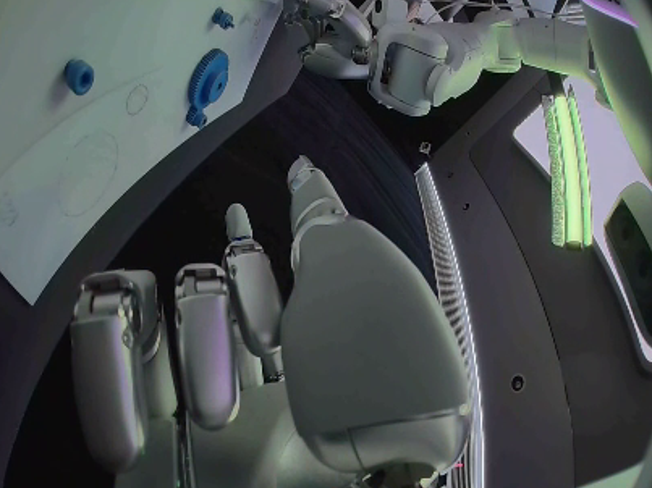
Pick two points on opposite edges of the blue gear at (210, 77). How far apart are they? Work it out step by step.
Actual span ~ 7.6 cm
Edge pixels: (188, 122), (223, 51)
Span in the image = sqrt((223 - 188)**2 + (122 - 51)**2) = 79 px
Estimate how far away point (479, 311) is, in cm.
110.4
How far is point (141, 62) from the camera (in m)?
0.108
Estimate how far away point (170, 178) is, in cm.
28.6
